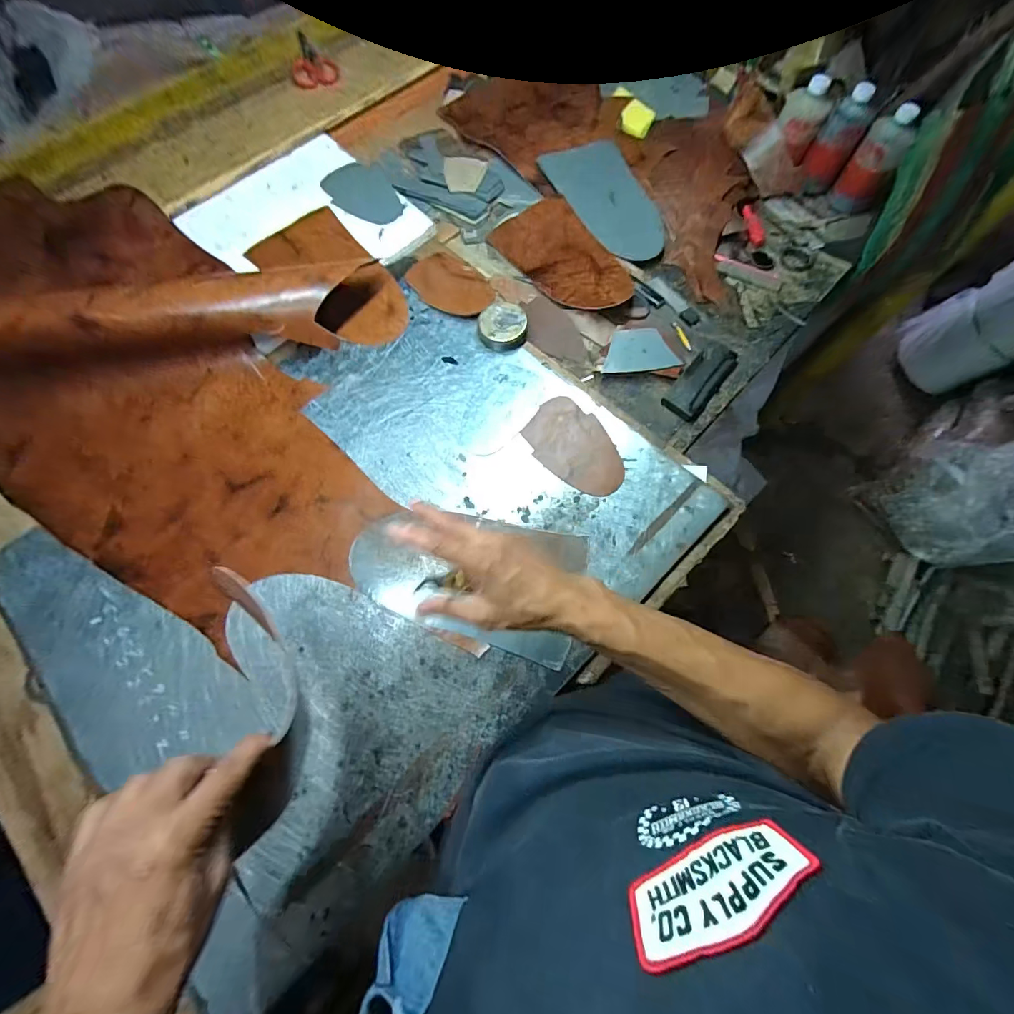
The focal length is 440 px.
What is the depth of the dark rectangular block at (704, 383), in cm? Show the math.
Edge pixels: (726, 346), (675, 415)
Physical size ~ 13.3 cm
Size in the image = sqrt((726 - 675)**2 + (415 - 346)**2) = 86 px
Distance = focal length * physical size / size in the image = 440 * 13.3 / 86 = 68.0 cm
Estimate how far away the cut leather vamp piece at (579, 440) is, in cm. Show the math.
Edge pixels: (535, 413), (622, 483)
Physical size ~ 15.8 cm
Size in the image = sqrt((622 - 535)**2 + (483 - 413)**2) = 112 px
Distance = focal length * physical size / size in the image = 440 * 15.8 / 112 = 62.1 cm
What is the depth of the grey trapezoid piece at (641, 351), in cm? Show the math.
Edge pixels: (601, 367), (682, 361)
Physical size ~ 12.8 cm
Size in the image = sqrt((682 - 601)**2 + (367 - 361)**2) = 81 px
Distance = focal length * physical size / size in the image = 440 * 12.8 / 81 = 69.5 cm
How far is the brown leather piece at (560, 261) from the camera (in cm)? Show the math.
Edge pixels: (518, 214), (613, 308)
Physical size ~ 23.6 cm
Size in the image = sqrt((613 - 518)**2 + (308 - 214)**2) = 134 px
Distance = focal length * physical size / size in the image = 440 * 23.6 / 134 = 77.5 cm
